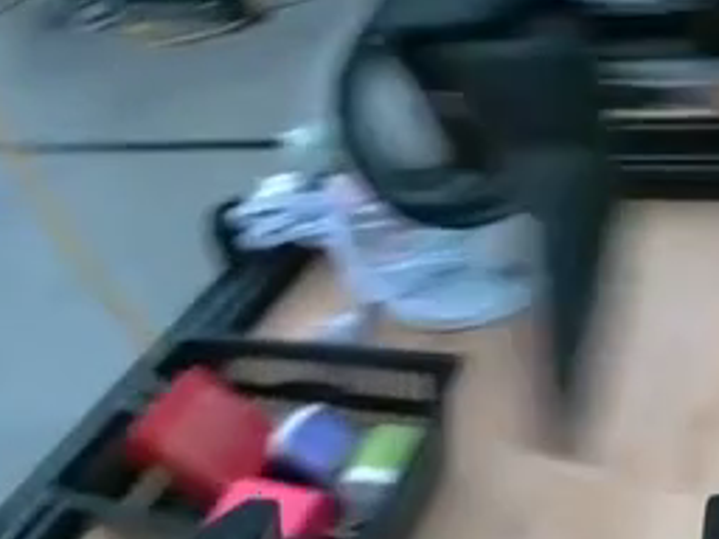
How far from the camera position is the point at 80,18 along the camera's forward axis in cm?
529.5

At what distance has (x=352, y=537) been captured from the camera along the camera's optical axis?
0.322 meters

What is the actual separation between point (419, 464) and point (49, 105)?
13.488 feet

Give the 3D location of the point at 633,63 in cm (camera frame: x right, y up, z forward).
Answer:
(5.7, 4.2, 19.1)

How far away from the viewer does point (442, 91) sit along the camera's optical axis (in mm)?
196

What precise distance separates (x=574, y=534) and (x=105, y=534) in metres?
0.216

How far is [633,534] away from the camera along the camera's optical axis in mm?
344

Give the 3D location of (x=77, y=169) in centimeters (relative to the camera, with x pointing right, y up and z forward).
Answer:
(-102.0, 35.1, 340.8)

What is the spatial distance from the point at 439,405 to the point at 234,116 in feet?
10.440

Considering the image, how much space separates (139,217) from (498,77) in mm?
2831

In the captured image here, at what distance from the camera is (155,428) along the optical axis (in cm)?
40.4

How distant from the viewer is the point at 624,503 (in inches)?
14.10

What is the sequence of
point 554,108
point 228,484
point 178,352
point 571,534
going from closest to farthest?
point 554,108
point 571,534
point 228,484
point 178,352

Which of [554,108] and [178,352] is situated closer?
[554,108]

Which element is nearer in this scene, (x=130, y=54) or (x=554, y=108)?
(x=554, y=108)

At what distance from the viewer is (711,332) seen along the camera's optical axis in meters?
0.433

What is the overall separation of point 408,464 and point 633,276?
0.656ft

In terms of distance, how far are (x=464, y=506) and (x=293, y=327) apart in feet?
0.597

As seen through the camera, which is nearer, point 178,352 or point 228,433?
point 228,433

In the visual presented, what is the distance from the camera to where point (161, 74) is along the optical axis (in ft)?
13.532

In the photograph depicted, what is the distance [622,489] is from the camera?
0.366 meters

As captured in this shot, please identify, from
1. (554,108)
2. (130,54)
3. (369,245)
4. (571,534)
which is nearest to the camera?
(554,108)

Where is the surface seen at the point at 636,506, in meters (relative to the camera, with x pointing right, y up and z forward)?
(0.112, -0.096, 0.356)
